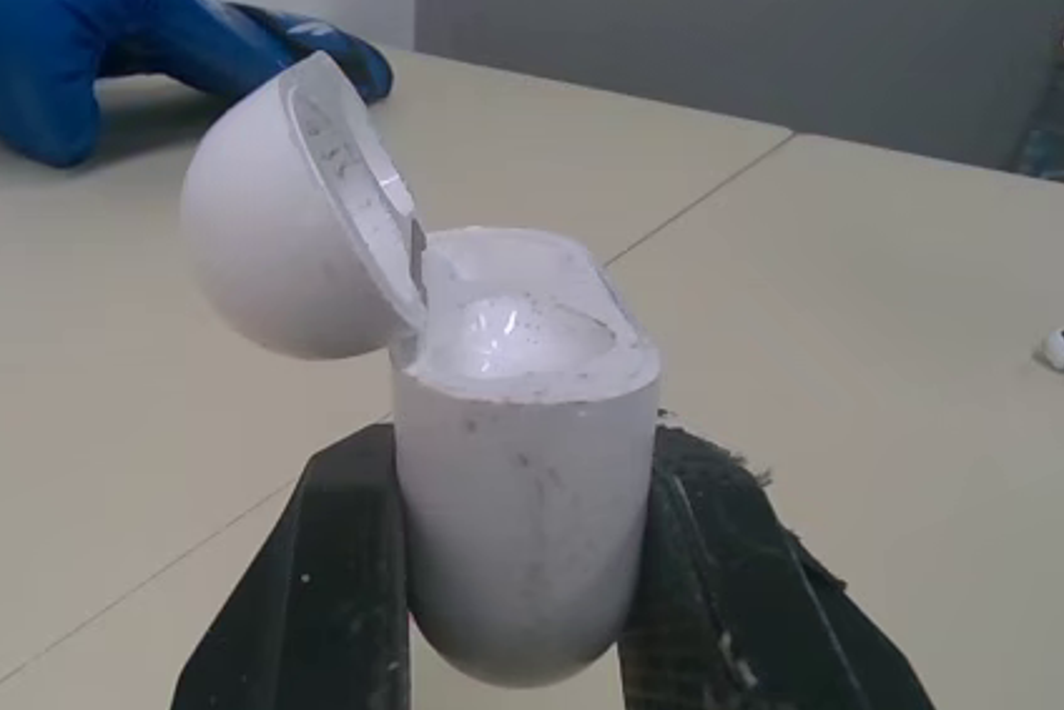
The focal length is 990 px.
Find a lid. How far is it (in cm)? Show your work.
Position in the image: (302, 227)
Opposite edges: (236, 106), (363, 351)
Size in pixels = √((363 − 236)² + (351 − 106)²) = 276 px
Actual size ≈ 2.1 cm
Depth = focal length × actual size ÷ size in pixels = 990 × 2.1 ÷ 276 = 7.5 cm
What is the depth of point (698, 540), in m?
0.071
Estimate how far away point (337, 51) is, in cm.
64.3
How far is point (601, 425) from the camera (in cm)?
7.0
